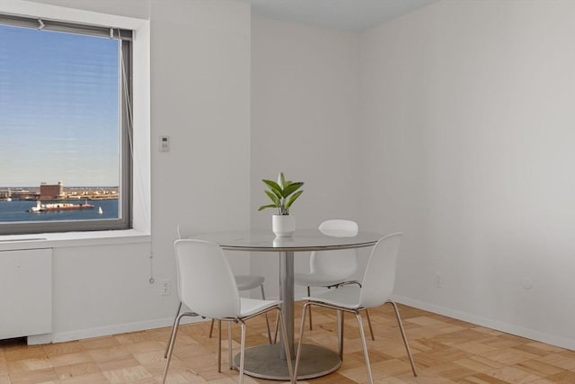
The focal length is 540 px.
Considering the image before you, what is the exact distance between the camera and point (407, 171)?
16.6ft

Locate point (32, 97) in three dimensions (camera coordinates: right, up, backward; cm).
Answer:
(-201, 74, -426)

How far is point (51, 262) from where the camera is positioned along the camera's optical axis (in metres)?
3.84

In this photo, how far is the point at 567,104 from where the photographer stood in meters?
3.69

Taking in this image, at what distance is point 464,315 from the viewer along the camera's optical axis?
14.6 feet

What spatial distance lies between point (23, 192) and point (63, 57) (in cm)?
113

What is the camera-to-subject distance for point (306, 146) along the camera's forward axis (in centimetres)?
538

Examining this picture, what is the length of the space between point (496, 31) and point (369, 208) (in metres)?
2.09

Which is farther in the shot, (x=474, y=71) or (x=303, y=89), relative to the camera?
(x=303, y=89)

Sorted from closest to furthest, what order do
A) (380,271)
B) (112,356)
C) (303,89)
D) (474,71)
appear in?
(380,271), (112,356), (474,71), (303,89)

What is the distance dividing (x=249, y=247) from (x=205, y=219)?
1724 millimetres

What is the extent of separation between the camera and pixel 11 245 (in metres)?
3.72

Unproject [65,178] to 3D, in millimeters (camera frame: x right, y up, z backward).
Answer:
(-1821, 110, -4422)

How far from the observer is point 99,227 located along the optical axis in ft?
14.7

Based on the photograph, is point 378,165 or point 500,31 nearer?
point 500,31

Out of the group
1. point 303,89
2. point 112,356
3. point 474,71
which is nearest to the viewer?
point 112,356

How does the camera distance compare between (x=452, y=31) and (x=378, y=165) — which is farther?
(x=378, y=165)

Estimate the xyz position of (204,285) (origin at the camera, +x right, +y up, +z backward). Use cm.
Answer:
(-41, -46, -266)

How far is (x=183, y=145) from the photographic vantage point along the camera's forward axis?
4379 mm

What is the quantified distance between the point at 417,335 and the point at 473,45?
234cm

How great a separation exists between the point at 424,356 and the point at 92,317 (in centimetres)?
240

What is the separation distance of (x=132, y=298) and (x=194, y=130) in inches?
55.6

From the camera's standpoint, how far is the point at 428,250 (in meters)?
4.84
